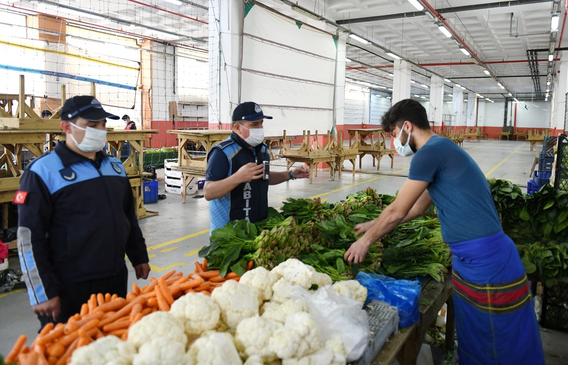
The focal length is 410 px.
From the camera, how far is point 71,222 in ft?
7.36

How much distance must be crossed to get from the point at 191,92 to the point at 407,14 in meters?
11.0

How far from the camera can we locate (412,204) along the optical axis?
247cm

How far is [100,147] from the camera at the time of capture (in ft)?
7.70

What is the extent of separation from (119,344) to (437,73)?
91.3 feet

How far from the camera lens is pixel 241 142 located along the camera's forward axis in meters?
3.14

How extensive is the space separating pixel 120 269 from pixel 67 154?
0.74m

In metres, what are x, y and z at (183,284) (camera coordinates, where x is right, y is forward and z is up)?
(-0.51, 2.07, -0.52)

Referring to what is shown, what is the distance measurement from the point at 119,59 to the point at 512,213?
1702 cm

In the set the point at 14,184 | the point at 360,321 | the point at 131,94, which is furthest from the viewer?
the point at 131,94

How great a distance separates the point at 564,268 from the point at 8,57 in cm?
1564

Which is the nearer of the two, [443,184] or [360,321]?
[360,321]

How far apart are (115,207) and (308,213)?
158 cm

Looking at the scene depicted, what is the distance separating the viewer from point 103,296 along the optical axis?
2.21m

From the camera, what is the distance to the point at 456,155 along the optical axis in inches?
95.6

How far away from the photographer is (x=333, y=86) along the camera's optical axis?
1499 centimetres

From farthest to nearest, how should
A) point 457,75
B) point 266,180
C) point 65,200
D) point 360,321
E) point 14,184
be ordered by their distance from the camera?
point 457,75, point 14,184, point 266,180, point 65,200, point 360,321

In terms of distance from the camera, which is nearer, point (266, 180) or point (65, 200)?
point (65, 200)

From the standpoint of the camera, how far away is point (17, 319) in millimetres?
3844

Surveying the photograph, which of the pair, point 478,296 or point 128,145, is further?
point 128,145

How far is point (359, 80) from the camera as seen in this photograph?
1329 inches

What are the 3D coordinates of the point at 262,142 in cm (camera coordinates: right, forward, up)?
(-18, 337, 33)

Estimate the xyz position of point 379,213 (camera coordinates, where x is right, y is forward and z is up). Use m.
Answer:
(0.93, 3.97, -0.30)
